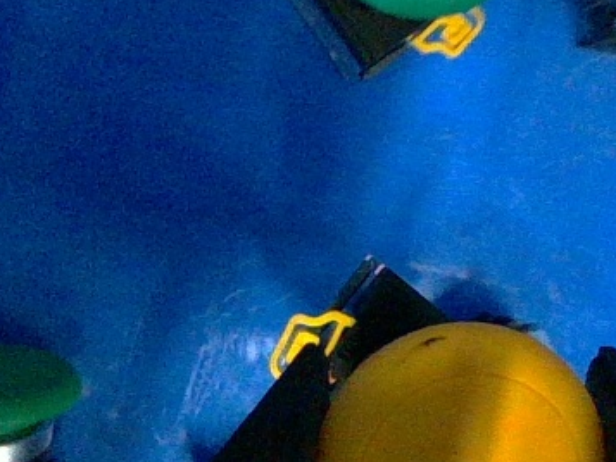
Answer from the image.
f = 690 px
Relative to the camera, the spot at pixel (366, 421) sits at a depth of 0.085 metres.
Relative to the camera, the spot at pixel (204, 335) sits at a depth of 0.184 metres.
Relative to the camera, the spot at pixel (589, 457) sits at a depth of 0.084 metres.
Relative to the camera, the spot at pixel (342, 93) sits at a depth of 0.183 metres.
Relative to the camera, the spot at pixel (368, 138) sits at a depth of 0.184 metres.
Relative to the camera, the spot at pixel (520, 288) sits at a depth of 0.190 metres.
